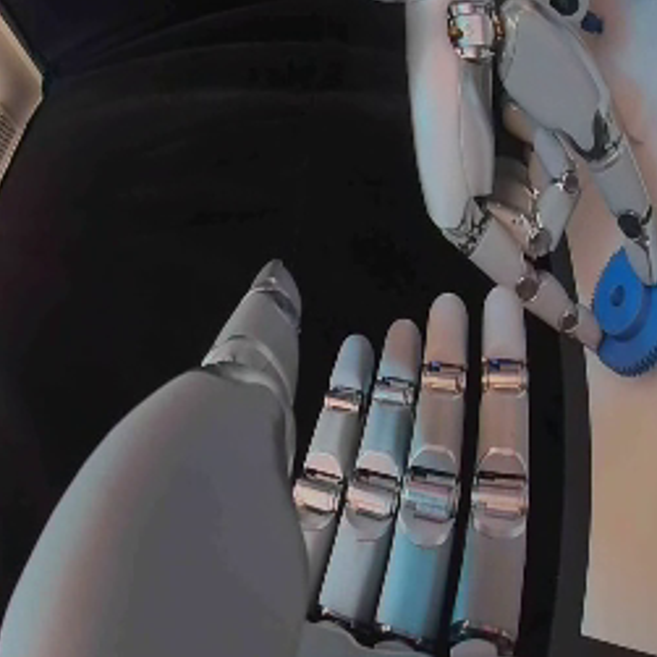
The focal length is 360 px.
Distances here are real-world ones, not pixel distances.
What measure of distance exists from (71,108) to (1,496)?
100.0 cm

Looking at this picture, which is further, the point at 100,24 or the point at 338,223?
the point at 100,24

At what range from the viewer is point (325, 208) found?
65.1cm

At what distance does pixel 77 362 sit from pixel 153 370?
196 mm

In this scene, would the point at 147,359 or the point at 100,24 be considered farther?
the point at 100,24

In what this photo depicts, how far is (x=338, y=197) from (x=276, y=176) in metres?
0.131

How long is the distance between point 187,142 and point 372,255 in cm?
48.2

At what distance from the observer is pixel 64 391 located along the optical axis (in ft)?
1.912

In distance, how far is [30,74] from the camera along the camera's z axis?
1029 millimetres

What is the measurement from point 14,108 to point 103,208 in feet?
2.814

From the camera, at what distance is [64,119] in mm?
921

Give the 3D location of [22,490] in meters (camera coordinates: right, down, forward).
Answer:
(-0.619, 0.249, 0.518)

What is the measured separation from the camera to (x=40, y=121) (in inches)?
38.00

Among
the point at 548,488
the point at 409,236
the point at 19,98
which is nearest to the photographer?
the point at 548,488

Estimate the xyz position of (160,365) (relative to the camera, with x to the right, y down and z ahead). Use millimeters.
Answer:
(-288, 45, 577)

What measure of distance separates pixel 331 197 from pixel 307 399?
303 mm

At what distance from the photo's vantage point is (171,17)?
3.039 ft

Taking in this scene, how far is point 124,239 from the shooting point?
27.04 inches

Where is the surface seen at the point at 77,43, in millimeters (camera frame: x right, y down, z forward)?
(-847, -907, 985)

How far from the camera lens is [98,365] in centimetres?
59.3

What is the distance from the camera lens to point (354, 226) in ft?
2.074

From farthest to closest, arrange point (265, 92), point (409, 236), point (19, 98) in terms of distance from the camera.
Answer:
point (19, 98) → point (265, 92) → point (409, 236)

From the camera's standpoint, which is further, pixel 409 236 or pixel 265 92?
pixel 265 92
